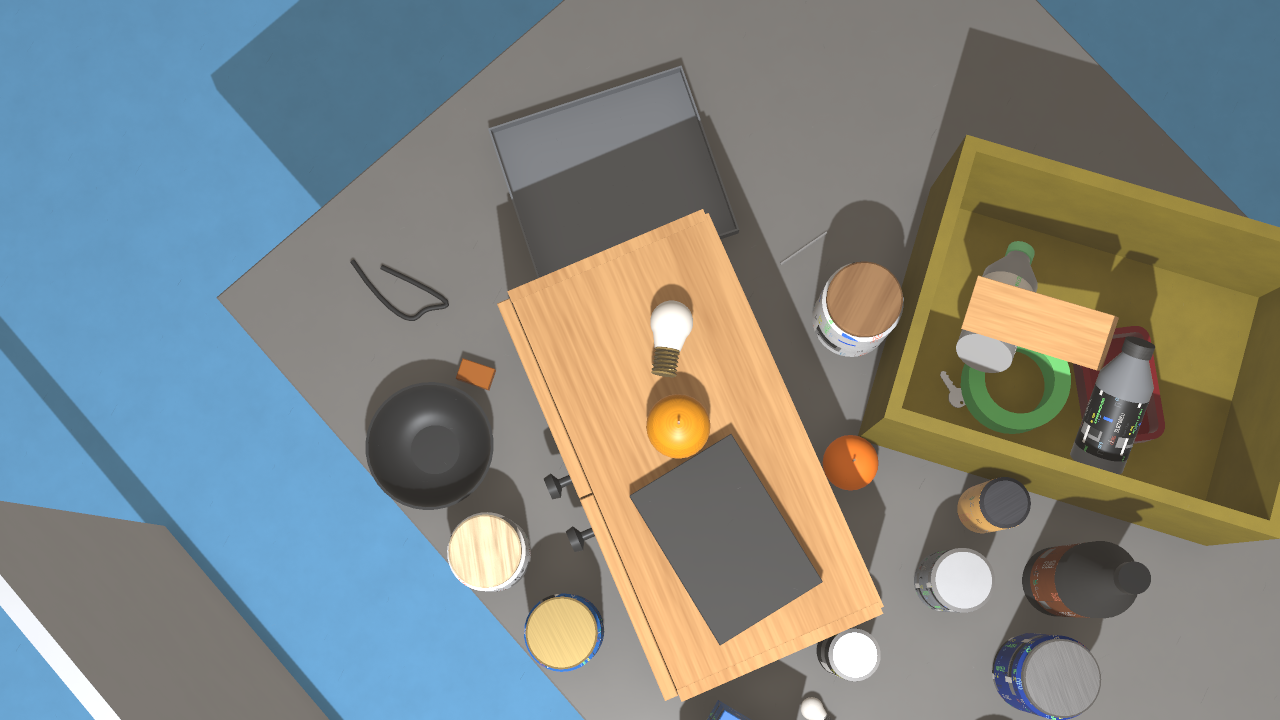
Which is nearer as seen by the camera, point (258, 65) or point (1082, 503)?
point (1082, 503)

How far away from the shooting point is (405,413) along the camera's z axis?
6.081 ft

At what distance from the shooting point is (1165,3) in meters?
2.710

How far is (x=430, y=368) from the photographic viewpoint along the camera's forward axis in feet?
6.157

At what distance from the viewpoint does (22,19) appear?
2.721 m

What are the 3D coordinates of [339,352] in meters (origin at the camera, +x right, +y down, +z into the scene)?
(-0.338, -0.008, 1.880)

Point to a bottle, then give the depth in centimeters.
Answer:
[1116,408], 165.8 centimeters

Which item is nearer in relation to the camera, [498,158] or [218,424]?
[498,158]

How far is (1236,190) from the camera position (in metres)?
2.665

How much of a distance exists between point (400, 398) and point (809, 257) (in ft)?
1.590

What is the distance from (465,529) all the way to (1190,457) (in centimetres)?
80.3

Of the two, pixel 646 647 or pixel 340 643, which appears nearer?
pixel 646 647

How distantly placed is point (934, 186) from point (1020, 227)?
0.381 feet

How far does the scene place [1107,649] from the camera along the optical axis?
1.827 metres

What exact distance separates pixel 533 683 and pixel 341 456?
463 mm

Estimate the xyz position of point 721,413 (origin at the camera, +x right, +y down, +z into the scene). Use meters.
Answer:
(0.081, 0.053, 1.663)

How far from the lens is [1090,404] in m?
1.682

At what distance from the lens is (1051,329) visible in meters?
1.658
